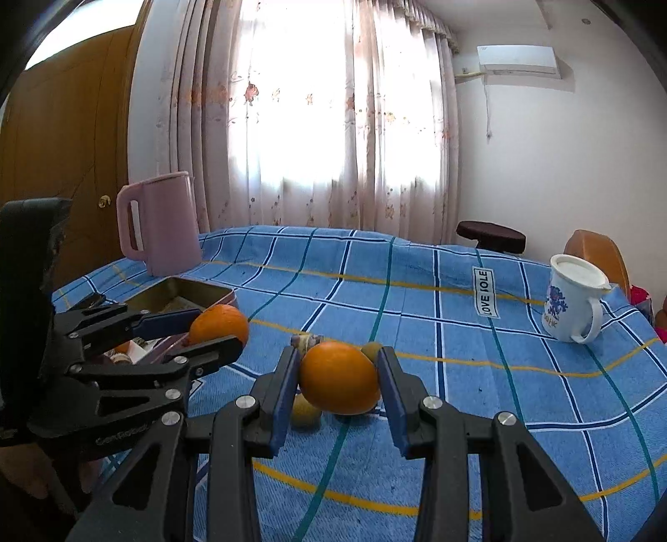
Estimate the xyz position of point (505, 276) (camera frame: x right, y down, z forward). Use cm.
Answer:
(26.8, -1.7, 34.0)

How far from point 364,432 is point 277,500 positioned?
83 millimetres

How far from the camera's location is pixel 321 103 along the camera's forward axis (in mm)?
1127

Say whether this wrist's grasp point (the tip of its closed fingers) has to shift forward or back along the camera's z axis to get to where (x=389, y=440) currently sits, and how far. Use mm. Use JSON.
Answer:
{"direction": "forward", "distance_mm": 31}

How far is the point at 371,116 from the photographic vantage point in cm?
133.1

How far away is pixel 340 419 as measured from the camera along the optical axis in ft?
0.601

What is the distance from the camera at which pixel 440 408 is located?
7.1 cm

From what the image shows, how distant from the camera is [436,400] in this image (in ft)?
0.244

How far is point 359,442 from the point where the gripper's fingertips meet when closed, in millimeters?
85

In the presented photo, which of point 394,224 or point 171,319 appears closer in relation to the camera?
point 171,319

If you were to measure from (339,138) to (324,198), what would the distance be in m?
0.371

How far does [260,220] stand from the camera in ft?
3.826

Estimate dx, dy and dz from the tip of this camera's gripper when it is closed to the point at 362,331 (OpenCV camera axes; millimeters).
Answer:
(29, 14, 161)

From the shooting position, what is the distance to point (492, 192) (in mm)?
1960

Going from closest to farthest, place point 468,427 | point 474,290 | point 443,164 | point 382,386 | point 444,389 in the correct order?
point 468,427
point 382,386
point 444,389
point 474,290
point 443,164

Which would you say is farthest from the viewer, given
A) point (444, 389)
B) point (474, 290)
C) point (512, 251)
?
point (512, 251)

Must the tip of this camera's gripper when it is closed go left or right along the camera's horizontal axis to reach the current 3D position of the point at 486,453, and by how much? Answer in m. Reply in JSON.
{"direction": "right", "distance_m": 0.047}

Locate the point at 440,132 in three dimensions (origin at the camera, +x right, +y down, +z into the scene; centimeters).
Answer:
(90.2, -132.9, 178.1)

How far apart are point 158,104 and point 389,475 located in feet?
4.226

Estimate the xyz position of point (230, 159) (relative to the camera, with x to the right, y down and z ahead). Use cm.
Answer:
(-47.7, -57.9, 98.5)

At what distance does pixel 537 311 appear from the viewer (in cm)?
30.4

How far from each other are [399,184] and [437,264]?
5.035ft

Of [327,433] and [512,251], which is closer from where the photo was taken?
[327,433]

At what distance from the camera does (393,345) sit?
0.871 feet

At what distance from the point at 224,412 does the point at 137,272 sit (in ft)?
1.951

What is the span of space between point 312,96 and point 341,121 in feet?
0.749

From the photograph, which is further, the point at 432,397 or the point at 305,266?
the point at 305,266
